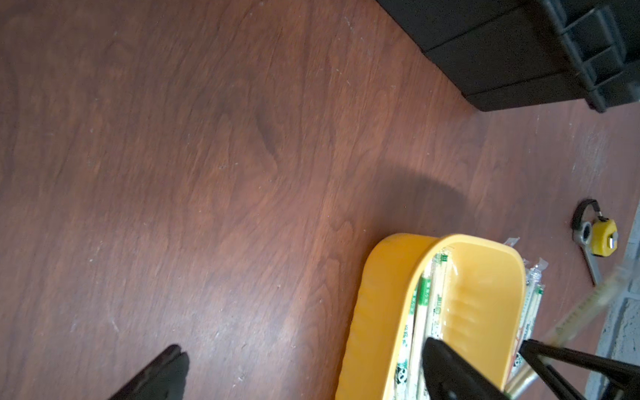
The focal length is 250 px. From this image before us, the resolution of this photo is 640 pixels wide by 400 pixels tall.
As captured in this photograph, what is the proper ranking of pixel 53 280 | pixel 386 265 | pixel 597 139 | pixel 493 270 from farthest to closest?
pixel 597 139 → pixel 493 270 → pixel 386 265 → pixel 53 280

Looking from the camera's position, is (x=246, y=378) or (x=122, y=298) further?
(x=246, y=378)

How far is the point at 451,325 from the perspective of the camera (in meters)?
0.30

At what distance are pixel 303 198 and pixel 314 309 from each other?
9.2cm

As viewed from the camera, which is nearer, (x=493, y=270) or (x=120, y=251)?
(x=120, y=251)

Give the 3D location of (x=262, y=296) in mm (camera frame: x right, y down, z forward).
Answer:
(-45, 71, 191)

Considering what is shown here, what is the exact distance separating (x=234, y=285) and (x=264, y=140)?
102 millimetres

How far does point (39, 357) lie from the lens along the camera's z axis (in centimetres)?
13.2

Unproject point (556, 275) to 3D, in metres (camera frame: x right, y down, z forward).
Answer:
(0.391, 0.117, 0.429)

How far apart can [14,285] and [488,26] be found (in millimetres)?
333

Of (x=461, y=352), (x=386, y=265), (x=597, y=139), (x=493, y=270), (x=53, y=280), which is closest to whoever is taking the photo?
(x=53, y=280)

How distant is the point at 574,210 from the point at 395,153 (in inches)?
15.98

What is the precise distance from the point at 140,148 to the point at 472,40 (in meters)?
0.25

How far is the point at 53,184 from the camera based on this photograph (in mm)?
129

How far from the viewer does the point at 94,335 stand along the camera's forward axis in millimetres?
143

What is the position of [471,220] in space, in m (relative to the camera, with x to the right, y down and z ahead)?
(0.180, 0.023, 0.308)

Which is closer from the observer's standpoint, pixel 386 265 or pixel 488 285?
pixel 386 265

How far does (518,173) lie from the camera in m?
0.35

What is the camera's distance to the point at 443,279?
28.2 cm

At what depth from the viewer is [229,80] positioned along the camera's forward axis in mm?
166

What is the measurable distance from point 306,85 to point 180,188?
114 millimetres

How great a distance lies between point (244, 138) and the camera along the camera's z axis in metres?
0.17

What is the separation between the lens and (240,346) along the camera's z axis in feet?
0.61
